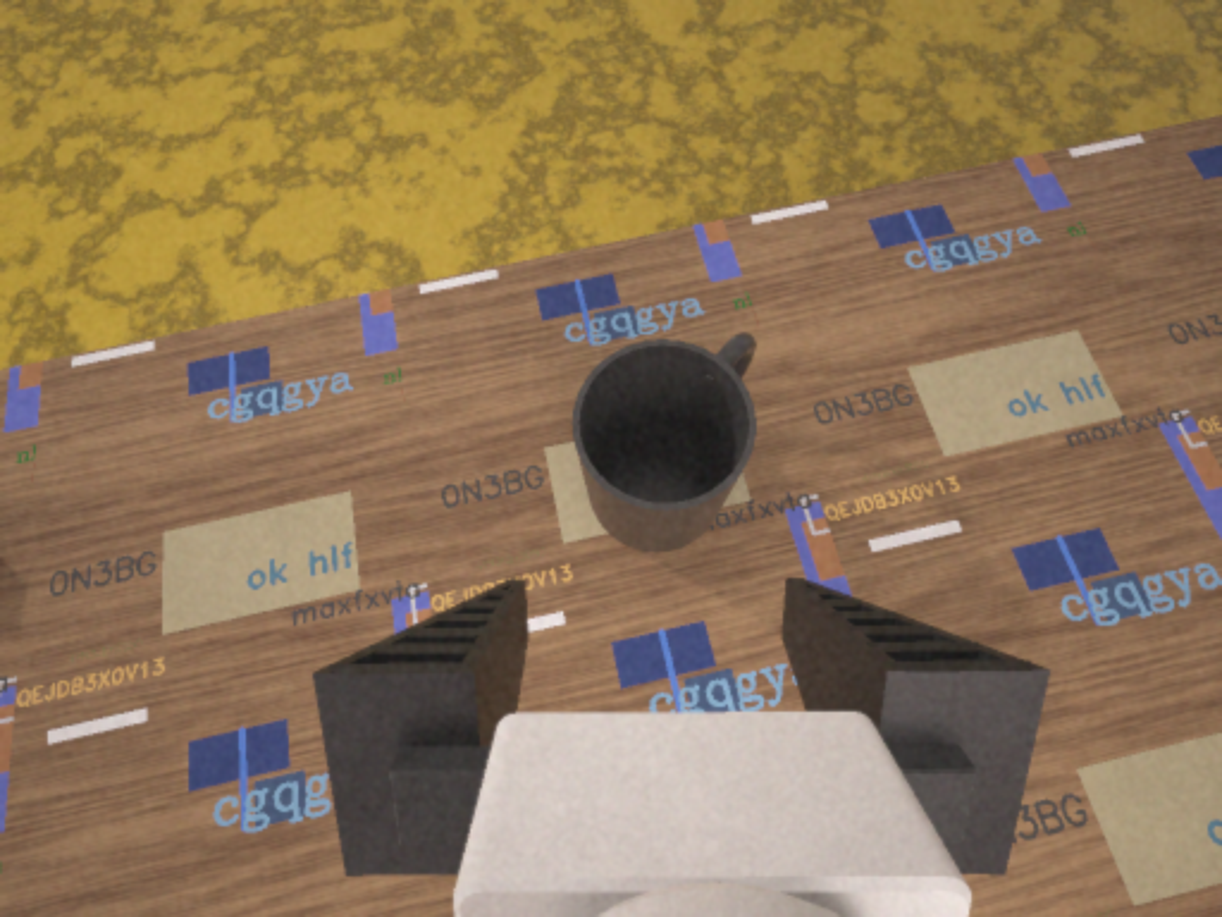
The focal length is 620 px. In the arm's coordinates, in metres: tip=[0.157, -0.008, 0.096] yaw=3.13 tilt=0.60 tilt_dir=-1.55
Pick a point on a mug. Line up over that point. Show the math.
Mug: pixel (664, 438)
Where the gripper would land if it went straight down: (642, 637)
Gap right in the picture ≈ 0.016 m
Gap up in the picture ≈ 0.109 m
Picture right, in the arm's axes = (cos(yaw), sin(yaw)) = (cos(3.13), sin(3.13)) = (-1.000, 0.012)
Picture up, in the arm's axes = (-sin(yaw), cos(yaw)) = (-0.012, -1.000)
Move = gap right × picture right + gap up × picture up = 0.016 × (-1.000, 0.012) + 0.109 × (-0.012, -1.000) = (-0.017, -0.109) m
Target = tip + move = (0.157, -0.008) + (-0.017, -0.109) = (0.140, -0.117) m
Distance to move = √((-0.017)² + (-0.109)²) = 0.110 m
Lined up before the move (within 0.02 m)? 0.110 ≥ 0.02, so no
